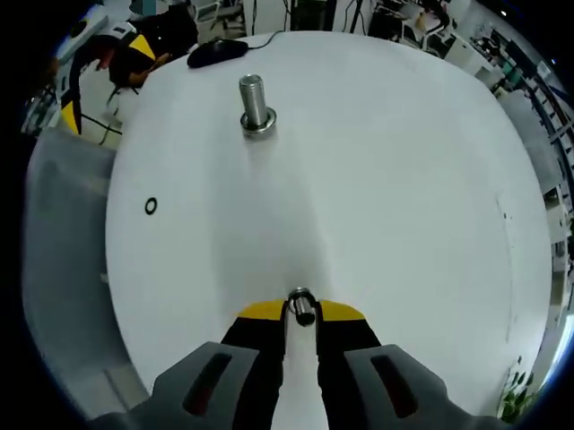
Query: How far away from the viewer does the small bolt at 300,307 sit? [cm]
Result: It's about 13 cm away.
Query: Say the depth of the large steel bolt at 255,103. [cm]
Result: Roughly 14 cm from the viewpoint.
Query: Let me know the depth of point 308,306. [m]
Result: Looks like 0.13 m.
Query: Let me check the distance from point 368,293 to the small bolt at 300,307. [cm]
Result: 6 cm or so.
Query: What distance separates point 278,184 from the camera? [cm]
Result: Around 17 cm.
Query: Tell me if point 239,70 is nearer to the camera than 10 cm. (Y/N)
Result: N.
